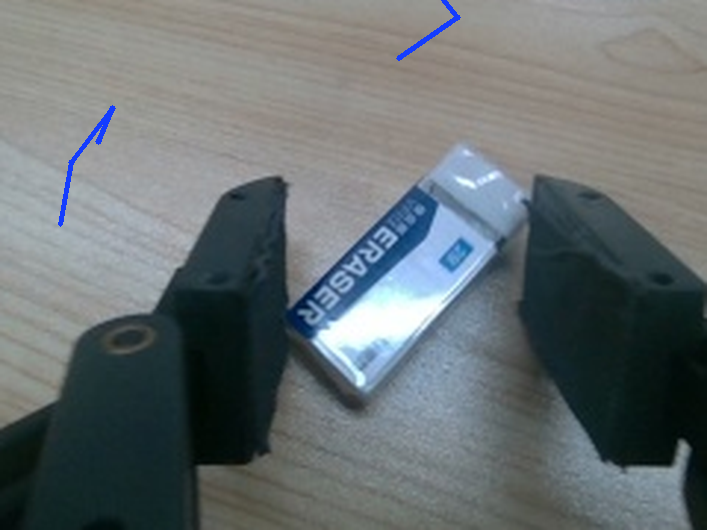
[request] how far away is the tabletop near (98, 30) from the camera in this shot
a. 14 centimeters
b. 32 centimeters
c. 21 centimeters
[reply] a
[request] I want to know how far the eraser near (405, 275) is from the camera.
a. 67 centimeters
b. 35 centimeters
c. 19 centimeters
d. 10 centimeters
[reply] d
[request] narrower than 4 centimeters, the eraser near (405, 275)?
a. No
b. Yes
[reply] b
